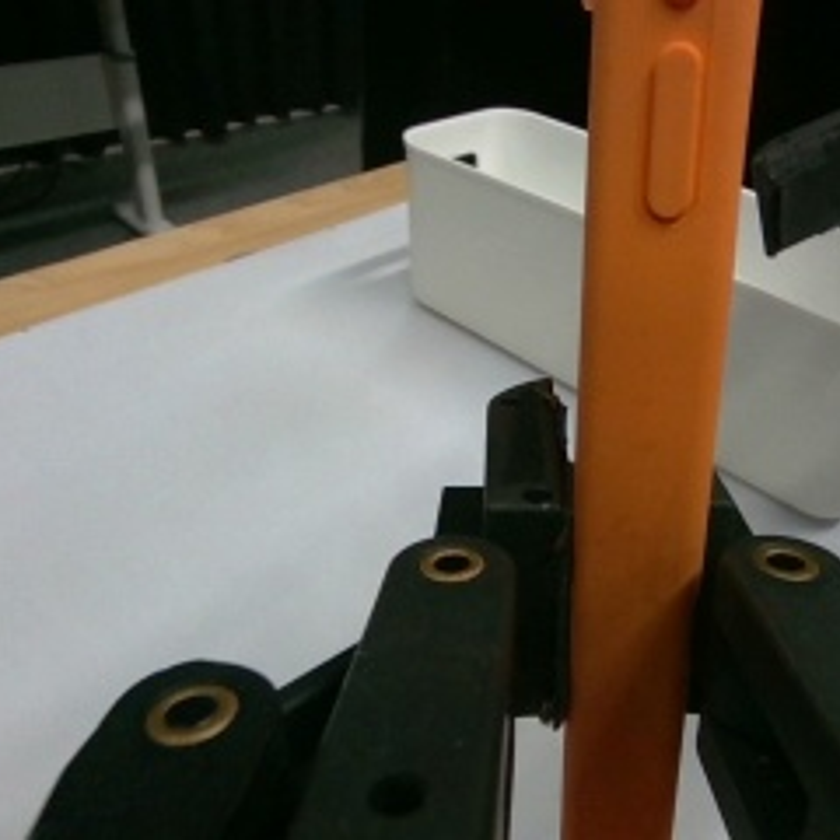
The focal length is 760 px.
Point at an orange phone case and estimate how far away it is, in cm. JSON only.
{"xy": [670, 43], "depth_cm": 6.2}
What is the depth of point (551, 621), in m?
0.082
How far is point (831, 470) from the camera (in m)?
0.309
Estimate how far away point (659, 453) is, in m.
0.073
